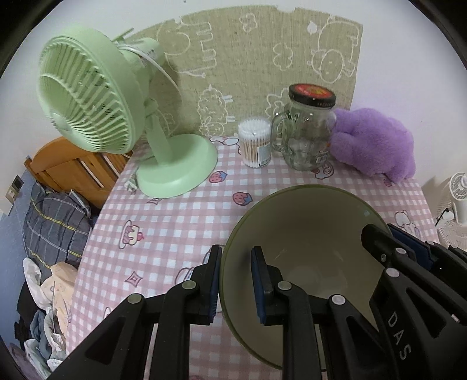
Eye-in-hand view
Vertical direction in the photo, the purple plush toy to the olive-green bowl at x=309, y=234: down.
Horizontal move in the image needed to bring the cotton-swab tub at x=254, y=142 to the purple plush toy: right.
To sit at the horizontal centre of the frame, the black lid should move left.
